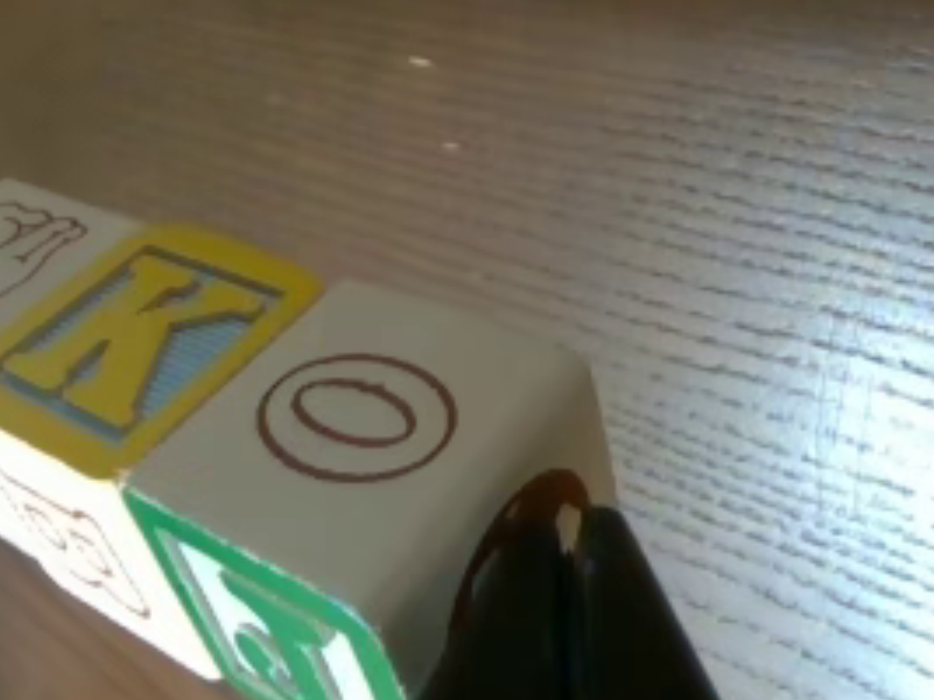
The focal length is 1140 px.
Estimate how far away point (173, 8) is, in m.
0.264
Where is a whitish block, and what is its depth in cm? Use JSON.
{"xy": [327, 488], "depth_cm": 9.3}
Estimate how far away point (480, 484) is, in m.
0.092
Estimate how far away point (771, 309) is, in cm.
19.1
